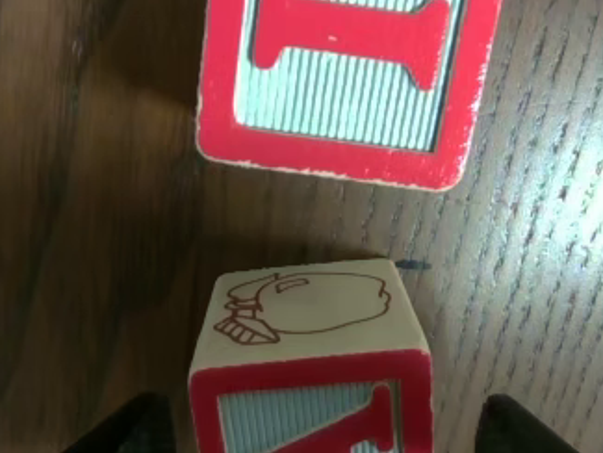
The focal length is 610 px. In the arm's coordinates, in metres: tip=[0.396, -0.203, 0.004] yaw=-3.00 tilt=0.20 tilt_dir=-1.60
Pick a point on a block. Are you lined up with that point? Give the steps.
Block: pixel (308, 385)
Where the gripper would land: (313, 425)
Offset right in the image: about -0.002 m
Offset up in the image: about 0.016 m
Image right, in the arm's axes = (cos(yaw), sin(yaw)) = (cos(-3.00), sin(-3.00)) = (-0.990, -0.141)
Image up, in the arm's axes = (-sin(yaw), cos(yaw)) = (0.141, -0.990)
Move = offset right * image right + offset up * image up = -0.002 * (-0.990, -0.141) + 0.016 * (0.141, -0.990) = (0.004, -0.016) m
New position = tip + move = (0.396, -0.203) + (0.004, -0.016) = (0.400, -0.219) m
Length of the move = sqrt(0.004^2 + (-0.016)^2) = 0.016 m
Lined up (within 0.02 m)? 0.016 < 0.02, so yes
